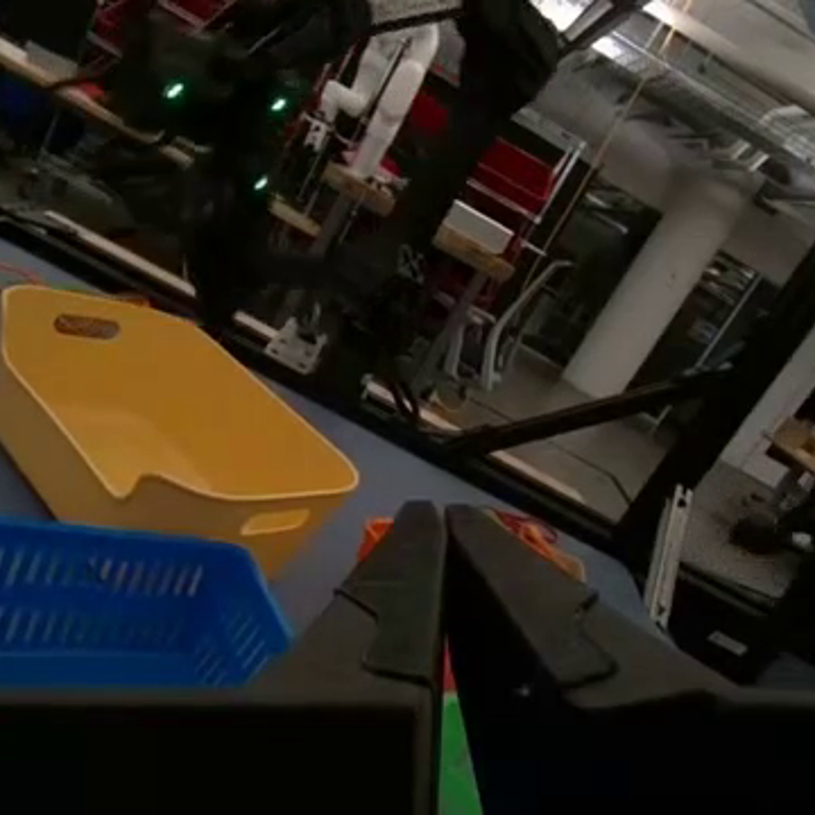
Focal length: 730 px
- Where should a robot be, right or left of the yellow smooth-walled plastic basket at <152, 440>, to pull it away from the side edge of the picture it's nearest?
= right
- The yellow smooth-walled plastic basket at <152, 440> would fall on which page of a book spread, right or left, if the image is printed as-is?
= left
